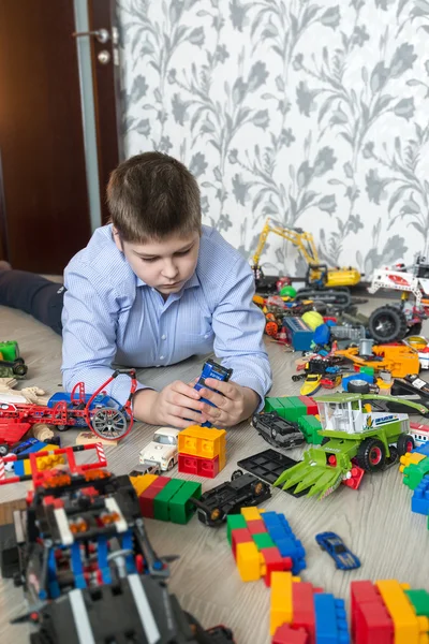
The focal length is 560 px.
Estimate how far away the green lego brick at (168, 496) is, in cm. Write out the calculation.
Edges: (174, 478), (158, 520)
Actual size ≈ 6.9 cm
Size in the image = √((174 - 158)² + (520 - 478)²) = 45 px
Distance = focal length · actual size / size in the image = 560 · 6.9 / 45 = 85.9 cm
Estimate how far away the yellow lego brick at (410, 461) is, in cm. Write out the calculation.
Edges: (399, 471), (426, 456)
Actual size ≈ 5.5 cm
Size in the image = √((426 - 399)² + (471 - 456)²) = 31 px
Distance = focal length · actual size / size in the image = 560 · 5.5 / 31 = 99.4 cm
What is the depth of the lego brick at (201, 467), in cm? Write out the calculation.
Edges: (177, 464), (224, 466)
Actual size ≈ 8.4 cm
Size in the image = √((224 - 177)² + (466 - 464)²) = 47 px
Distance = focal length · actual size / size in the image = 560 · 8.4 / 47 = 100.1 cm
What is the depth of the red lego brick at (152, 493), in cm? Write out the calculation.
Edges: (162, 476), (144, 517)
Actual size ≈ 6.9 cm
Size in the image = √((162 - 144)² + (517 - 476)²) = 45 px
Distance = focal length · actual size / size in the image = 560 · 6.9 / 45 = 85.9 cm
